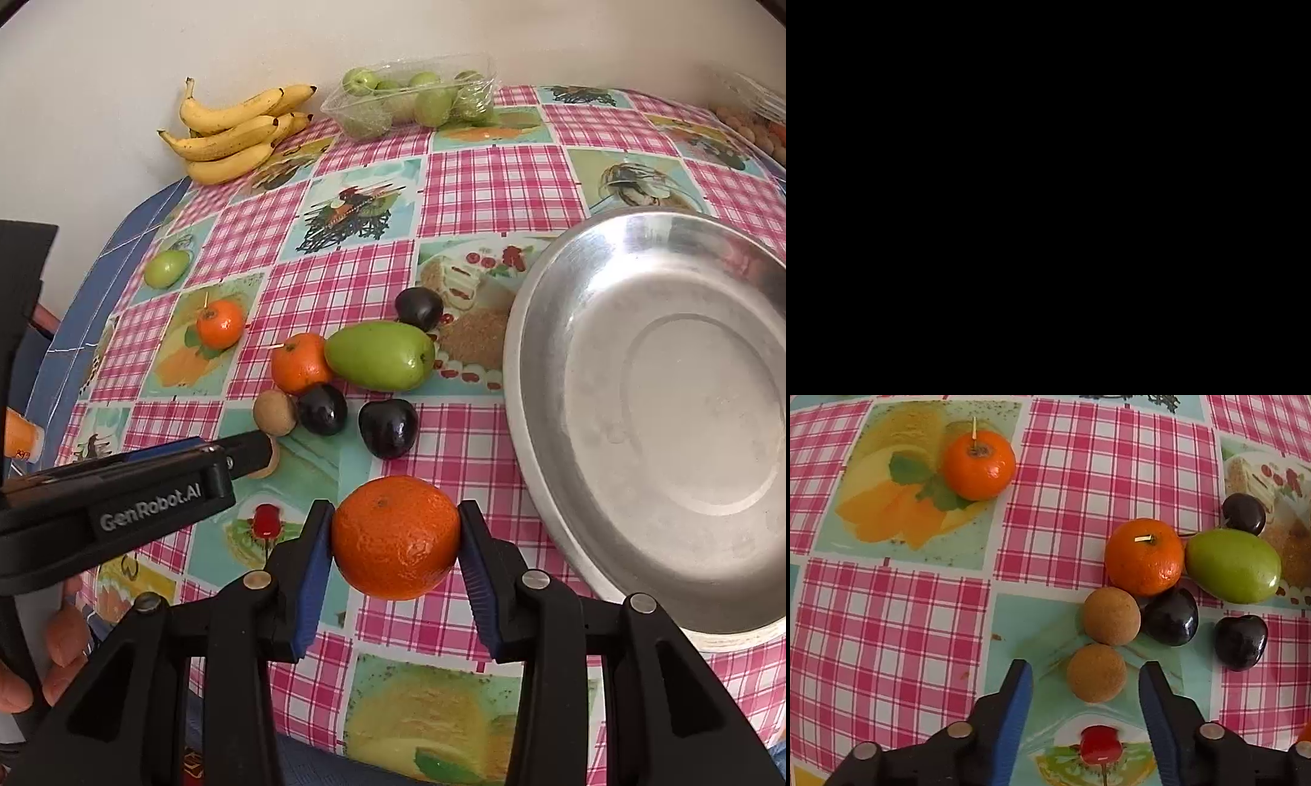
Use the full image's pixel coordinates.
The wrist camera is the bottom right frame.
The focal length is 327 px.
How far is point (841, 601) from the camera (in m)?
0.141
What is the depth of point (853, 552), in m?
0.148
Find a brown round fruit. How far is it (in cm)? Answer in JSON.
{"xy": [1095, 674], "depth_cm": 12.8}
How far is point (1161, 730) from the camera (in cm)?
8.4
